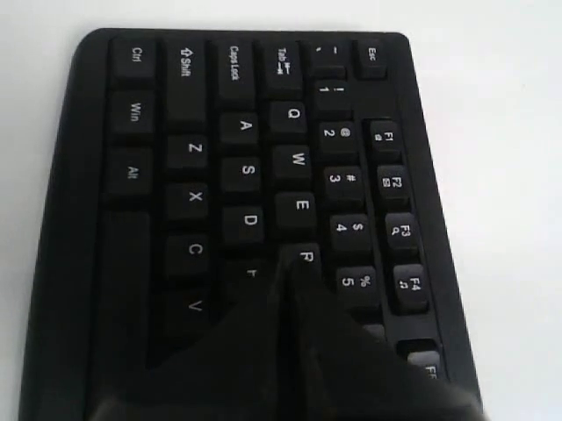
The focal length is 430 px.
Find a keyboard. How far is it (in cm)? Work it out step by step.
Position in the image: (219, 155)
Edge pixels: (43, 227), (439, 202)
Span in the image = sqrt((439 - 43)^2 + (227 - 202)^2) = 397 px
True span ≈ 14.0 cm
Distance = focal length * true span / span in the image = 430 * 14.0 / 397 = 15.2 cm
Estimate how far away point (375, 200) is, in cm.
15.9
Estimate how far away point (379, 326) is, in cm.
14.2
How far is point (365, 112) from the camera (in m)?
0.173
